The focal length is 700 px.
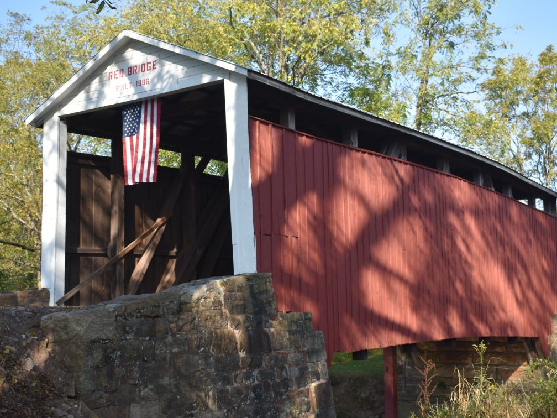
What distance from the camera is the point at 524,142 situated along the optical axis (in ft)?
102

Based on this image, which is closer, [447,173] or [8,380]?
[8,380]

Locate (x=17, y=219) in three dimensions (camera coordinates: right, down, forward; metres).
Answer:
(-9.03, 0.37, 24.28)

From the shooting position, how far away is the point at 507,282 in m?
14.2

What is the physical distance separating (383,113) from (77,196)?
15221 millimetres

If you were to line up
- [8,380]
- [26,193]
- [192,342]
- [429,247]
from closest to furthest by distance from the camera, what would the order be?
[8,380] < [192,342] < [429,247] < [26,193]

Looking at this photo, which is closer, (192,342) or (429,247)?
(192,342)

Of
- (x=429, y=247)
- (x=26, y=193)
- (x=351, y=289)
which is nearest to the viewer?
(x=351, y=289)

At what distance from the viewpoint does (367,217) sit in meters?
9.97

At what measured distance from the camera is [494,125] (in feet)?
78.8

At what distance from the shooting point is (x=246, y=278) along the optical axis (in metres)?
7.26

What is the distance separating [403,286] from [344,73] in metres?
15.6

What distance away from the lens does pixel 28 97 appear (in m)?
26.1

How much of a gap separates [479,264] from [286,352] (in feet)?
21.6

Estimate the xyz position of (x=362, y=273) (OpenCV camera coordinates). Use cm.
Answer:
(116, 89, 969)

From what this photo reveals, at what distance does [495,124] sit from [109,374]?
20753 mm

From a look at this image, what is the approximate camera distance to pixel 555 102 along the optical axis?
3112 centimetres

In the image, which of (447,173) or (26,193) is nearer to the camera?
(447,173)

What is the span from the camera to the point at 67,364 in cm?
543

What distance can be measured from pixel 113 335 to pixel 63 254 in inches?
152

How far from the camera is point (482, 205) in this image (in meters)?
13.4

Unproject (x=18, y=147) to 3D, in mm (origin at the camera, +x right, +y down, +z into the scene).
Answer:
(-8809, -2088, 23733)

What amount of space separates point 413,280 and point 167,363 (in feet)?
18.4
